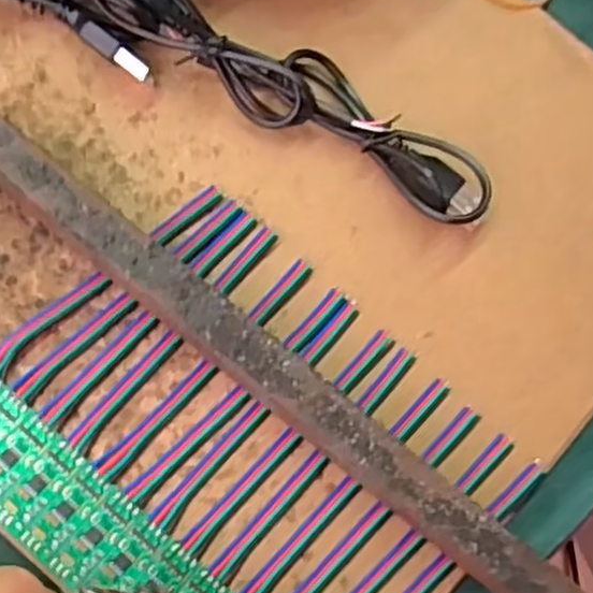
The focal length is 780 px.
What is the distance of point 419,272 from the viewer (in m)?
0.271

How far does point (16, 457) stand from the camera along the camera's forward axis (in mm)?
235

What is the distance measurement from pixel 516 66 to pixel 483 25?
0.062 feet

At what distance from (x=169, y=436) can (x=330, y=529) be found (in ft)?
0.195

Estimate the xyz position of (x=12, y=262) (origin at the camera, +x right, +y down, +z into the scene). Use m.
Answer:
(-0.094, -0.011, 0.253)

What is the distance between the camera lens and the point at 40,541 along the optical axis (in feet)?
0.749

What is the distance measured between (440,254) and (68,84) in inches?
5.53

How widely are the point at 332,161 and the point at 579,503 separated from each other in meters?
0.141

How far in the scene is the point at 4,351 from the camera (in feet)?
0.799

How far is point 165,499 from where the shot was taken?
0.239 metres

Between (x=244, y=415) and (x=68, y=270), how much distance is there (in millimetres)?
75

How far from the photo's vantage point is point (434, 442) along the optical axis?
0.833ft

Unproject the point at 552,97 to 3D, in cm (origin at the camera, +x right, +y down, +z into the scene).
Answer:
(9.0, -6.9, 29.4)

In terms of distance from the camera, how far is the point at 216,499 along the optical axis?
0.241 m

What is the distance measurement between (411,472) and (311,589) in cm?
5.0

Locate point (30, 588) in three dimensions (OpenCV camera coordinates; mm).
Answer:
(-76, 83, 210)

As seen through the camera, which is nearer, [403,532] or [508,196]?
[403,532]

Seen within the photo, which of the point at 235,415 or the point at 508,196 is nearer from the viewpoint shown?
the point at 235,415

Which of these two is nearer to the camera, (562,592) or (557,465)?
(562,592)

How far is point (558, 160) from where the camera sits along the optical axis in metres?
0.290

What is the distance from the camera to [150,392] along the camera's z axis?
247 millimetres
